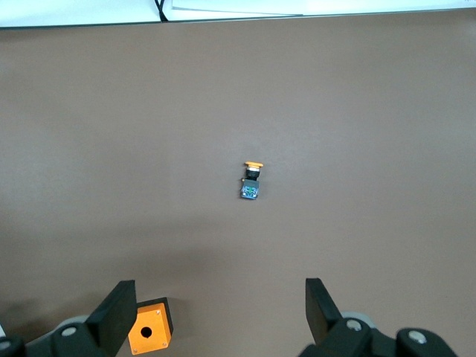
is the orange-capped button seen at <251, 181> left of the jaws No
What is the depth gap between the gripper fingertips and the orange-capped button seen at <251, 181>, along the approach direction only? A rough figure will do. 44 centimeters
